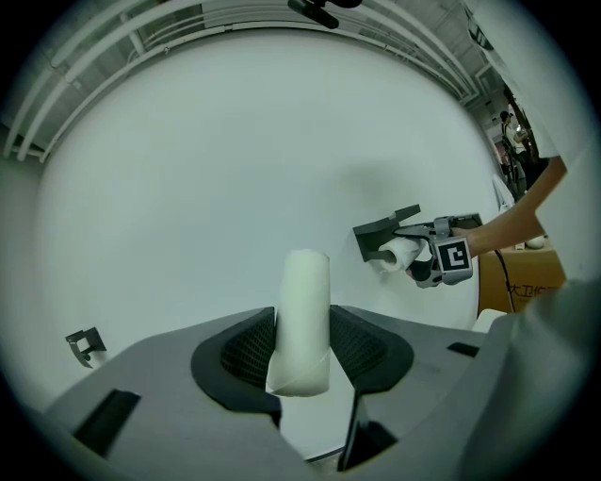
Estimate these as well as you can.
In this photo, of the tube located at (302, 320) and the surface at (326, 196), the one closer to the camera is the tube located at (302, 320).
